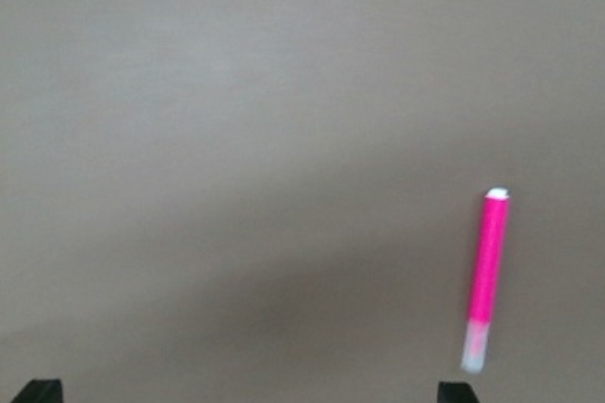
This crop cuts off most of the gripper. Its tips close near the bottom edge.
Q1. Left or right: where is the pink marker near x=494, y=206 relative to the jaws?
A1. Right for the pink marker near x=494, y=206.

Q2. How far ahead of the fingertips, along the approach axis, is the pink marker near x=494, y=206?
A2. 28 cm.

